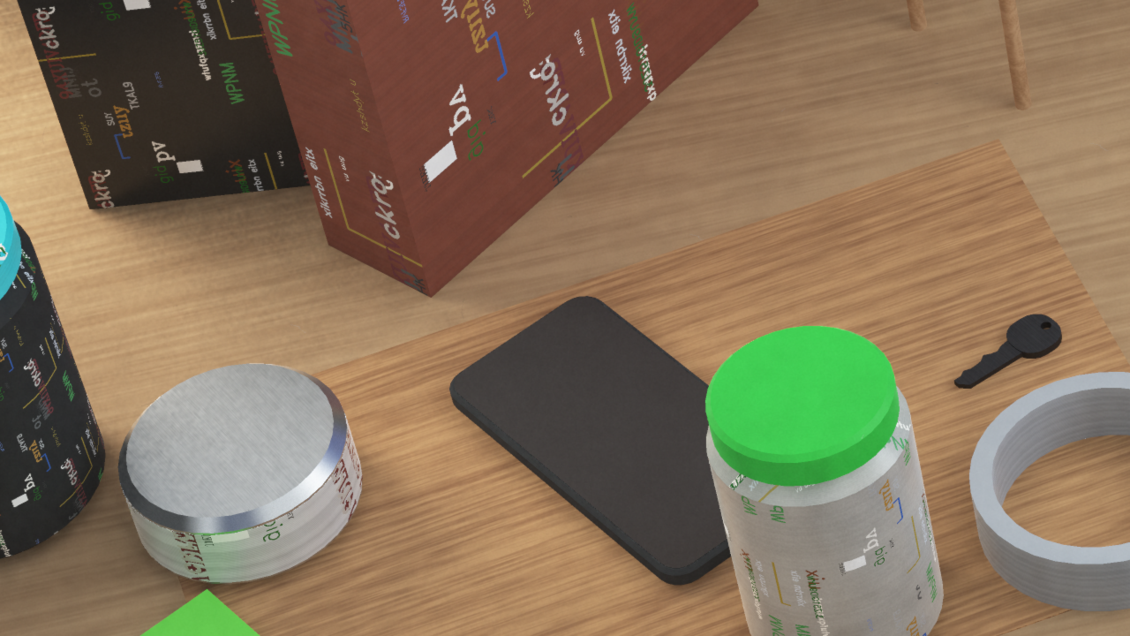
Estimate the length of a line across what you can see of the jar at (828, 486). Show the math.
Physical size ≈ 6.8 cm
Opposite edges: (721, 508), (920, 469)
Size in pixels = √((920 − 721)² + (508 − 469)²) = 203 px
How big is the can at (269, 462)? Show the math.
Physical size ≈ 8.4 cm
Opposite edges: (130, 513), (350, 433)
Size in pixels = √((350 − 130)² + (513 − 433)²) = 234 px
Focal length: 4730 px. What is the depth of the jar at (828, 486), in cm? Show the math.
Distance = focal length × physical size ÷ size in pixels = 4730 × 6.8 ÷ 203 = 158.4 cm
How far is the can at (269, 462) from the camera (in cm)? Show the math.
Distance = focal length × physical size ÷ size in pixels = 4730 × 8.4 ÷ 234 = 169.8 cm
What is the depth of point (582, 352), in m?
1.75
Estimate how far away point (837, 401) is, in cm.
156.0
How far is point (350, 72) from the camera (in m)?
1.73
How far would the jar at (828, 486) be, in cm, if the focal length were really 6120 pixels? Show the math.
Distance = focal length × physical size ÷ size in pixels = 6120 × 6.8 ÷ 203 = 205.0 cm
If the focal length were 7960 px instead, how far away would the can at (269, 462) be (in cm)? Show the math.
Distance = focal length × physical size ÷ size in pixels = 7960 × 8.4 ÷ 234 = 285.7 cm
